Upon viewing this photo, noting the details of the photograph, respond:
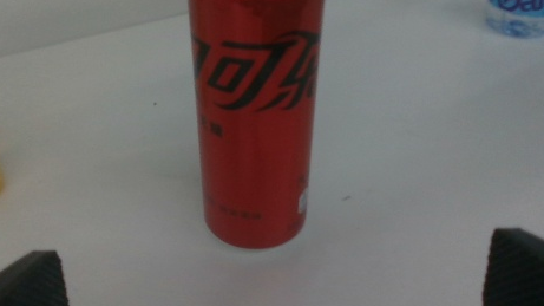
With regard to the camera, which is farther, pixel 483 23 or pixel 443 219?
pixel 483 23

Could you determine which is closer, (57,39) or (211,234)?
(211,234)

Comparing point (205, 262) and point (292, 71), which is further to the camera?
point (205, 262)

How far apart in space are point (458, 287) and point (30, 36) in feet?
1.410

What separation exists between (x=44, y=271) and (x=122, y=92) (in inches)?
12.56

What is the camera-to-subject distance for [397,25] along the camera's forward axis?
50.7 centimetres

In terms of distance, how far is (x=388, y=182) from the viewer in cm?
32.8

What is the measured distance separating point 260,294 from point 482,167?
0.554 ft

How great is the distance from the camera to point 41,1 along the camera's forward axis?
0.486m

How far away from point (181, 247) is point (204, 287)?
0.099 ft

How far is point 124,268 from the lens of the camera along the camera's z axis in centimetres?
27.4

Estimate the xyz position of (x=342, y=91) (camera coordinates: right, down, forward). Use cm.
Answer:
(5.5, -4.7, 41.3)

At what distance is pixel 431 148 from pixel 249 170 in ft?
0.524

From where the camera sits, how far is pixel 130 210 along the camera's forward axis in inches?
12.07

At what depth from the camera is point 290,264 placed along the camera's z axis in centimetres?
27.8

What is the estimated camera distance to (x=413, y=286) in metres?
0.266

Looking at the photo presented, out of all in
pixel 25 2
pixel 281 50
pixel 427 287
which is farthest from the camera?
pixel 25 2

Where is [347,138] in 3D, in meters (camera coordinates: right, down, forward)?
(0.051, -0.010, 0.363)

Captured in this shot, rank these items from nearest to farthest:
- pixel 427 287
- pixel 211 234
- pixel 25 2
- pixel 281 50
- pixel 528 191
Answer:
pixel 281 50 → pixel 427 287 → pixel 211 234 → pixel 528 191 → pixel 25 2

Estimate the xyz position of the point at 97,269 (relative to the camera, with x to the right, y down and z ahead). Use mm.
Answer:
(-90, 60, 273)

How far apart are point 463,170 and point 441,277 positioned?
91 mm

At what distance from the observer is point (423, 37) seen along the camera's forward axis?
1.598ft

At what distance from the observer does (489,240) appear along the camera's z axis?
29.1 centimetres
